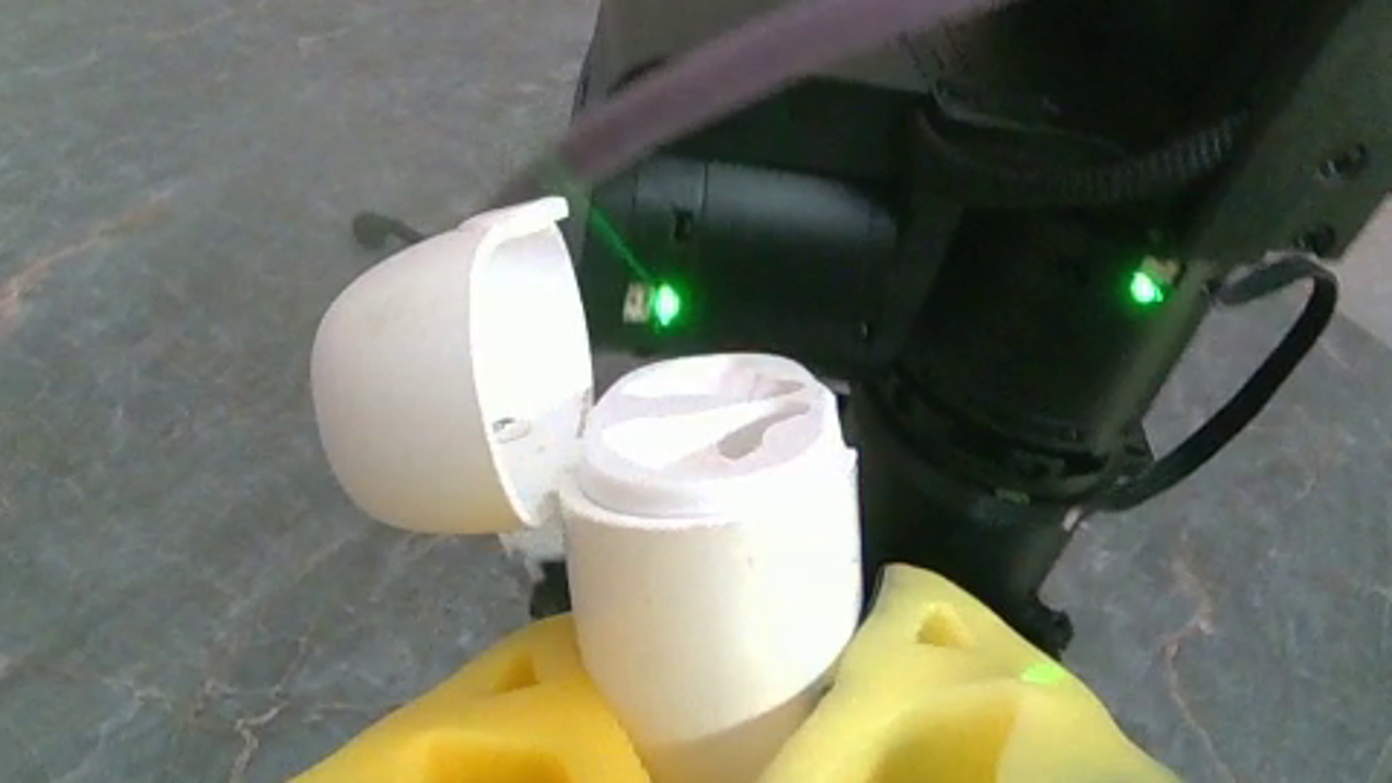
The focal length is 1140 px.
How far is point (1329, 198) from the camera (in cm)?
16.8
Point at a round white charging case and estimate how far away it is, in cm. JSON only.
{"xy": [709, 561], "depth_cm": 7.1}
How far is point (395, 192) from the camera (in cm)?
50.6
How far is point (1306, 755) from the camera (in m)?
0.42
